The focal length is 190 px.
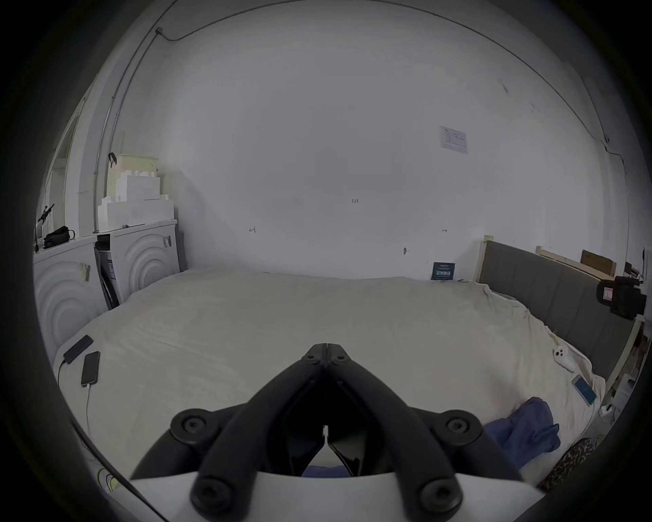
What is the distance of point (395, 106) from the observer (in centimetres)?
91.7

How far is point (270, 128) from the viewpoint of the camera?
1009 mm

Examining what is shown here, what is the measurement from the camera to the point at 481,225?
1061 millimetres

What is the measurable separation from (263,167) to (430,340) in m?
1.251

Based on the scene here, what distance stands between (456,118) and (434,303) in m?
1.256

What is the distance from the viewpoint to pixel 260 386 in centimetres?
36.7

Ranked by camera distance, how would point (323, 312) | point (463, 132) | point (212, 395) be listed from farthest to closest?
point (463, 132), point (323, 312), point (212, 395)

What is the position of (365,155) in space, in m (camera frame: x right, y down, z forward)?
(0.232, -0.634, 1.025)

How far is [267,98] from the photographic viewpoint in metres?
0.945

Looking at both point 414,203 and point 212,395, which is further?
point 414,203

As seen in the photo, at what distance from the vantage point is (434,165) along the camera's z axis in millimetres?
1000

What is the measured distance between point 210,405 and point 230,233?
1.117 m

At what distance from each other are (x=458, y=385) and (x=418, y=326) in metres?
0.285

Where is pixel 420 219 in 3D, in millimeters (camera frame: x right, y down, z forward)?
(589, -266, 1094)

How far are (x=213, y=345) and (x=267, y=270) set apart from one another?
2.599 ft

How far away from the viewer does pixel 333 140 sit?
1014mm

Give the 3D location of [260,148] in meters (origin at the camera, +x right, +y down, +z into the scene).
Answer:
(-0.421, -0.720, 1.048)

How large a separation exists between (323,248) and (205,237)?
871 mm

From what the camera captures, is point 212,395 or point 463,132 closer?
point 212,395

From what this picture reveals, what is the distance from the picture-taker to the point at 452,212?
3.488 ft

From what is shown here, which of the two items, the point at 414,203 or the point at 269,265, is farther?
the point at 269,265

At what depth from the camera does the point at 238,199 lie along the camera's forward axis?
114.0cm

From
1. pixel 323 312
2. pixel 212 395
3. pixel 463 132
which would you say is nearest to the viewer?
pixel 212 395
